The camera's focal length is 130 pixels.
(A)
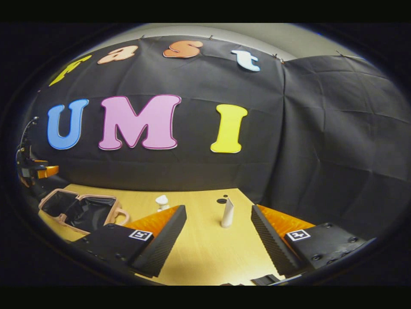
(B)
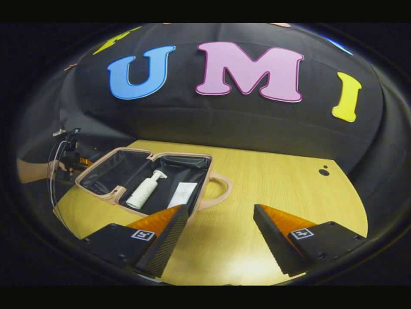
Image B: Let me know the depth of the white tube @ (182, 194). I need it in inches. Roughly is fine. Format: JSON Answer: {"answer_in": 14}
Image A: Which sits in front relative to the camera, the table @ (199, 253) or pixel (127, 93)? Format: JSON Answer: {"answer": "table @ (199, 253)"}
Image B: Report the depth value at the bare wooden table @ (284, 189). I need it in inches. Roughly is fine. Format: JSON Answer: {"answer_in": 14}
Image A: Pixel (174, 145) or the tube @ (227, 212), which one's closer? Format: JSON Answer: {"answer": "tube @ (227, 212)"}
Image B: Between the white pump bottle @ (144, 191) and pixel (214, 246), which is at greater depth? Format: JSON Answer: {"answer": "white pump bottle @ (144, 191)"}
